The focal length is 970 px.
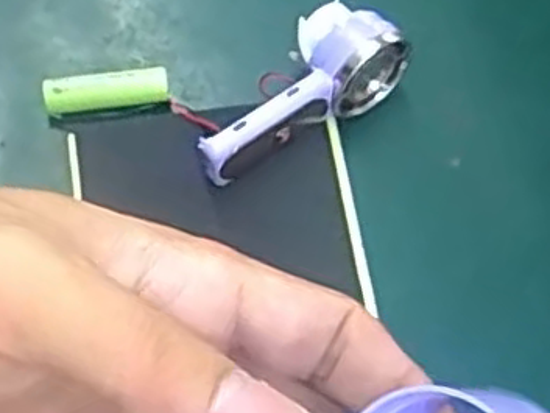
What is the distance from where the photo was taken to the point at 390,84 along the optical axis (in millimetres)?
402

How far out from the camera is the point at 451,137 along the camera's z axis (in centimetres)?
40.9

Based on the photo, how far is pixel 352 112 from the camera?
402mm

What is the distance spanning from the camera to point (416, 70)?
424 millimetres

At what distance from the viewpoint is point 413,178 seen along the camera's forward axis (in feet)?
1.313

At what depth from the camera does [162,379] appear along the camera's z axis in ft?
0.598

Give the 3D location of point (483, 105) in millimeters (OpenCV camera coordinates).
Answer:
(89, -43, 418)

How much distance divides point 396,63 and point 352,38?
0.081ft

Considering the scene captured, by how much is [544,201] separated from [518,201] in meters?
0.011

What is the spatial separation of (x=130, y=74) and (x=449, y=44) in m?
0.142

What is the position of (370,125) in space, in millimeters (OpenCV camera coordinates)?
(39, -33, 406)

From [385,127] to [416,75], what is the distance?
0.104 ft

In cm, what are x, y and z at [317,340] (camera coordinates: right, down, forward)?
(0.9, 3.0, 21.9)

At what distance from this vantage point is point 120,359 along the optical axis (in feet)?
0.592

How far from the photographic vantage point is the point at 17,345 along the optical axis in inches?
7.07

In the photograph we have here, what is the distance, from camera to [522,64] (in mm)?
428
